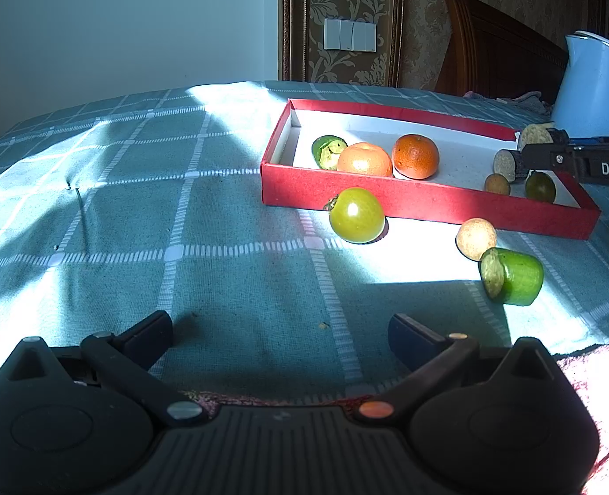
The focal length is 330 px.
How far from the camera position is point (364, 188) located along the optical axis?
204mm

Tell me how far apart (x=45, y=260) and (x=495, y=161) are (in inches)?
16.51

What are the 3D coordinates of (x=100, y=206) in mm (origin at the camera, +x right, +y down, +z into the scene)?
(-165, -32, 228)

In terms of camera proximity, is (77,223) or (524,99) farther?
(524,99)

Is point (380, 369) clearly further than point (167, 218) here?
No

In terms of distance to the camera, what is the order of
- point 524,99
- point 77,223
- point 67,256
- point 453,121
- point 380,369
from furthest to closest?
point 524,99, point 453,121, point 77,223, point 67,256, point 380,369

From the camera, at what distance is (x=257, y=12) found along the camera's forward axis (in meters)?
0.666

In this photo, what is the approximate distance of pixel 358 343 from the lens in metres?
0.152

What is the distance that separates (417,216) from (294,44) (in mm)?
698

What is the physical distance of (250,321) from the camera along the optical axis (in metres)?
0.159

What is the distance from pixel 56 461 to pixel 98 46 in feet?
2.840

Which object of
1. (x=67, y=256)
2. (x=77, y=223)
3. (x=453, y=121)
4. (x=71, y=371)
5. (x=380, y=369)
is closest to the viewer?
(x=71, y=371)

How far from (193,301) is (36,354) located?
0.322 feet

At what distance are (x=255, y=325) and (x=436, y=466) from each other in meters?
0.123

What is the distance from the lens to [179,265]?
0.603 feet

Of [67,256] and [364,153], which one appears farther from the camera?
[364,153]

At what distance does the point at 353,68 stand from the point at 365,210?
81.5 centimetres

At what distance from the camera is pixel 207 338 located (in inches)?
5.83

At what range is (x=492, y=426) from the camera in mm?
51

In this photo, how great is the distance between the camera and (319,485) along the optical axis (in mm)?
42

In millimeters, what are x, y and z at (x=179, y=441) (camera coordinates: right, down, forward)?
(-22, 35, 49)

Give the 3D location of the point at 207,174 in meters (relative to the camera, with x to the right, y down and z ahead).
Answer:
(-0.085, -0.065, 0.276)

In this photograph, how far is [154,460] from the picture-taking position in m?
0.043
